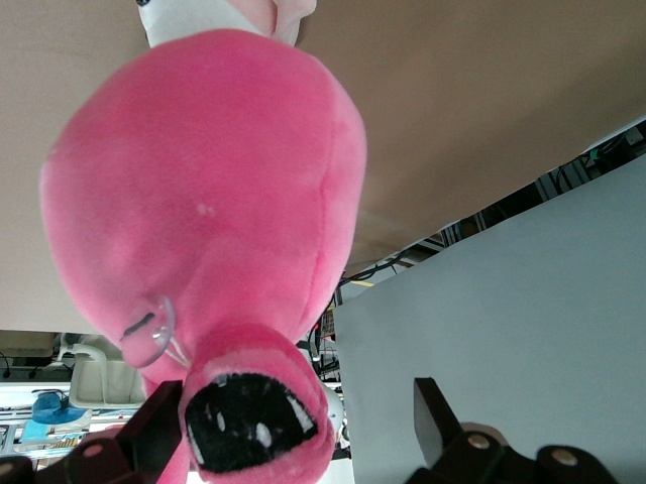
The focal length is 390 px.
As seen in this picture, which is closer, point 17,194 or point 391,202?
point 17,194

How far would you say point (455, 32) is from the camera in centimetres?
45.4

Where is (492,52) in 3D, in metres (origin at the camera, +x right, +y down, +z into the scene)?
(0.208, -0.239, 0.485)

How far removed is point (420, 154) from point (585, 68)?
9.77 inches

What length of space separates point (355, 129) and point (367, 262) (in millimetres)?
860

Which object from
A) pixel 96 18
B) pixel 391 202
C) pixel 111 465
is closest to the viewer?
pixel 111 465

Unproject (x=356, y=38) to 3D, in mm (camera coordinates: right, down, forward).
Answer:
(36, -236, 447)

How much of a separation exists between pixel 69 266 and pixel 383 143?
521mm

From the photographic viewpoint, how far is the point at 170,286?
0.146 meters

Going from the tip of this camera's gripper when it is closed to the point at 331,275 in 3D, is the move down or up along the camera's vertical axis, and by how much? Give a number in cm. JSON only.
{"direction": "up", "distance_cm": 4.6}

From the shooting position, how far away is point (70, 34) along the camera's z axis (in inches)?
15.80

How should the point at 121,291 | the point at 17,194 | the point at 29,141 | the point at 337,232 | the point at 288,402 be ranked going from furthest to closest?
the point at 17,194 → the point at 29,141 → the point at 337,232 → the point at 121,291 → the point at 288,402

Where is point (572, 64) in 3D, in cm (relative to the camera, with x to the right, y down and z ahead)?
(33.1, -24.1, 51.7)

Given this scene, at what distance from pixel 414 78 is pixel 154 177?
17.35 inches

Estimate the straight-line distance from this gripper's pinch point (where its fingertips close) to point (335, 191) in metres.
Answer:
0.084

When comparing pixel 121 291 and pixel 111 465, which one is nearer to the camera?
pixel 111 465

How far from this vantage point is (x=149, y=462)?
11.9cm

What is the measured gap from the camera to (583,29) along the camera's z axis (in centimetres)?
47.2

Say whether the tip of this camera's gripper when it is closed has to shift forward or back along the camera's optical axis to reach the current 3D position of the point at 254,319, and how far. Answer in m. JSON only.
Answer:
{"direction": "back", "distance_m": 0.020}

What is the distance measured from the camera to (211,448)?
122 mm

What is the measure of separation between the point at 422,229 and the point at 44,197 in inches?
31.56

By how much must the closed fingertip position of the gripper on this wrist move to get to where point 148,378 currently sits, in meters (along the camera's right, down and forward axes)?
(-0.066, -0.001, 0.006)

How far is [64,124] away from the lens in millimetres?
500

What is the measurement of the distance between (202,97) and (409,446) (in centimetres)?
167.7

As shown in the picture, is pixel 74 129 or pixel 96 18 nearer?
pixel 74 129

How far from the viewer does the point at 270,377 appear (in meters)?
0.125

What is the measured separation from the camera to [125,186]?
0.150 m
